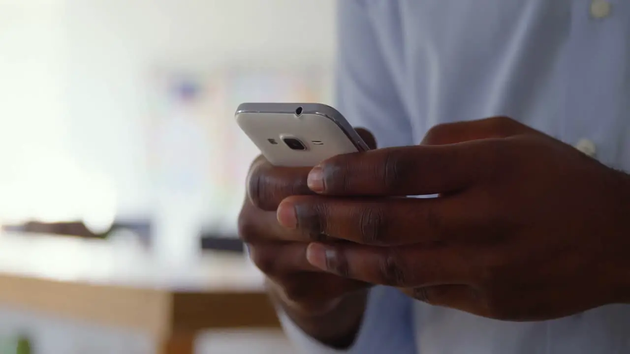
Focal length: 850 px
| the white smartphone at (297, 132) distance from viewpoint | 0.447 m |
